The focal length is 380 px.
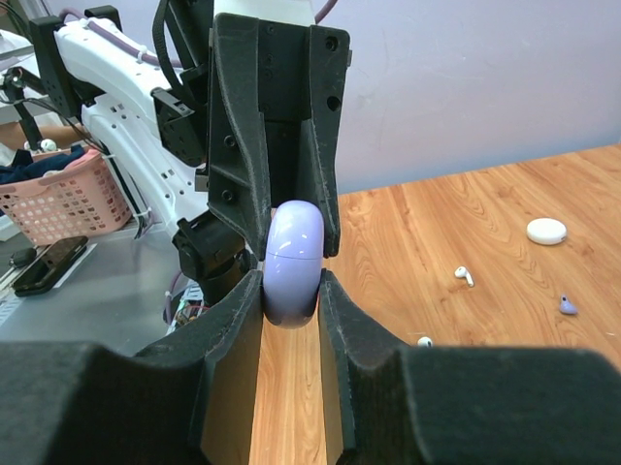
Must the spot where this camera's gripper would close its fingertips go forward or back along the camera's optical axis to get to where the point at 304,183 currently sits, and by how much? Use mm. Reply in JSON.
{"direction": "forward", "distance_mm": 47}

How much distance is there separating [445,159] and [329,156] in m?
0.662

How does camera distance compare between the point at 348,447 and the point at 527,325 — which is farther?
the point at 527,325

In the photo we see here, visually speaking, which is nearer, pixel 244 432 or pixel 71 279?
pixel 244 432

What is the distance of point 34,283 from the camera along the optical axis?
0.703 m

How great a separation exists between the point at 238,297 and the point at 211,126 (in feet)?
0.379

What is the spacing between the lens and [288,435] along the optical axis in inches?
14.94

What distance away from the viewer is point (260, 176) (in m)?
0.163

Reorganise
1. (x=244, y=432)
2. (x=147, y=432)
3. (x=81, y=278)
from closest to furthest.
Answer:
(x=147, y=432), (x=244, y=432), (x=81, y=278)

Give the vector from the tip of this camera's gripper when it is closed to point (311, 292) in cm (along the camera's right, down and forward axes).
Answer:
(0.8, 0.1, -2.1)

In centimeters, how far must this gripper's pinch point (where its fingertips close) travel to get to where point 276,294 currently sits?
2.3

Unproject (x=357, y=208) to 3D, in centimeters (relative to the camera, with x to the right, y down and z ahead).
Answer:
(9.5, -4.1, 72.3)

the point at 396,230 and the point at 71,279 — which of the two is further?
the point at 71,279

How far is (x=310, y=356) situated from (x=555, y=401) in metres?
0.448

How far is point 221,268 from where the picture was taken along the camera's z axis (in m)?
0.512

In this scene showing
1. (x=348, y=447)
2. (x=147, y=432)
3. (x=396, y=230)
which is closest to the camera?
(x=147, y=432)

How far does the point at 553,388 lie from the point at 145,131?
1.703 ft

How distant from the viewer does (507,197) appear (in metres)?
0.650

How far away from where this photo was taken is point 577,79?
0.686 meters

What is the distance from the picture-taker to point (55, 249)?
802 millimetres

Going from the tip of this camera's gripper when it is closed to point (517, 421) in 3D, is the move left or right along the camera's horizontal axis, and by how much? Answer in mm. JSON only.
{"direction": "right", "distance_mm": 24}

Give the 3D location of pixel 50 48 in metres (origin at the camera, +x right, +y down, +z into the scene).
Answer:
(-0.282, -0.199, 0.410)

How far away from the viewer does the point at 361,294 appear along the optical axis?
52.9 cm

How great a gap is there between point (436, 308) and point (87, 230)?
0.754 metres

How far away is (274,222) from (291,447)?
1.046ft

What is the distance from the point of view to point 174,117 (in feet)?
1.054

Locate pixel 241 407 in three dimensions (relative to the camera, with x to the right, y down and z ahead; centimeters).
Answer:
(-1.5, 4.1, 8.6)
